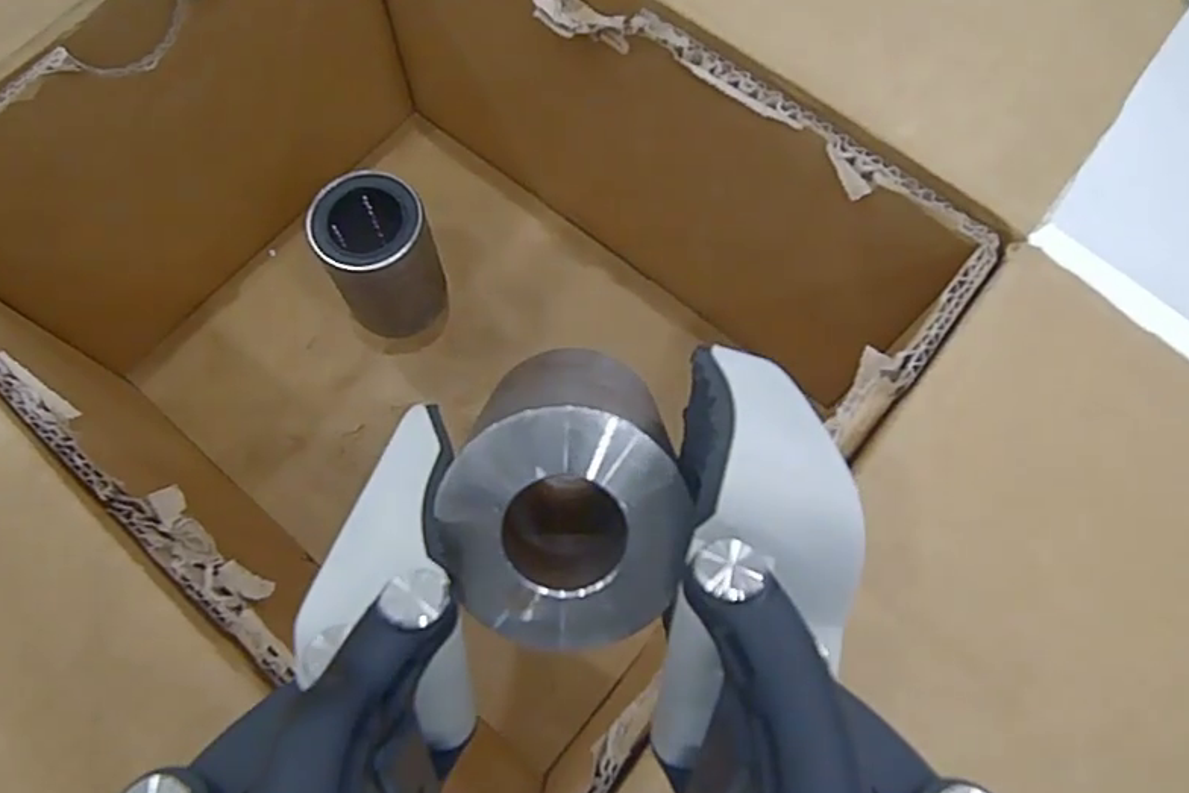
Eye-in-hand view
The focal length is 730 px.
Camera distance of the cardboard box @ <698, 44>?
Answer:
From where the picture was taken, the cardboard box @ <698, 44> is about 242 millimeters away.
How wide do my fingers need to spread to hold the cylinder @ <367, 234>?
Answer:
The real width of the cylinder @ <367, 234> is roughly 46 millimeters.
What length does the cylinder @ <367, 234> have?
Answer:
The true length of the cylinder @ <367, 234>, not its pixel size, is 79 millimeters.
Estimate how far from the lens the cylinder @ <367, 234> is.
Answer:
The cylinder @ <367, 234> has a depth from the camera of 340 millimeters.
